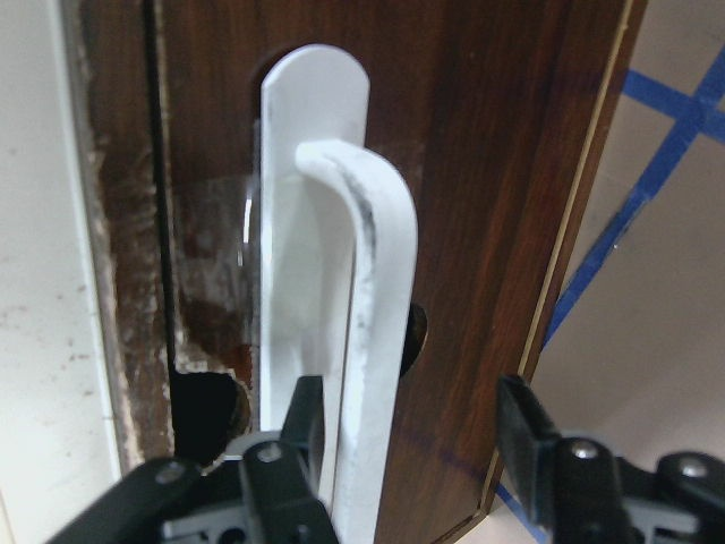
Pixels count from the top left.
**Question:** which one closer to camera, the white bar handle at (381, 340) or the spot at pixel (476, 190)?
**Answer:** white bar handle at (381, 340)

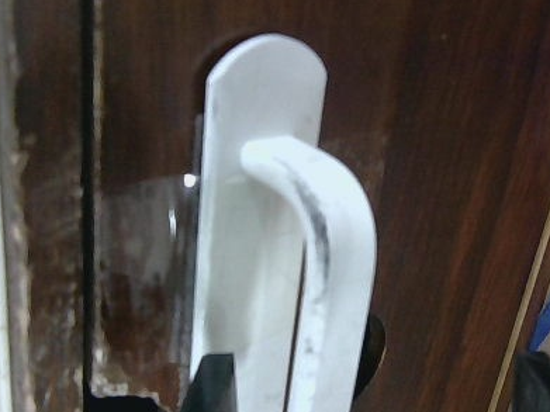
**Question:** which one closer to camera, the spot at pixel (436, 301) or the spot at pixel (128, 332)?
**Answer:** spot at pixel (128, 332)

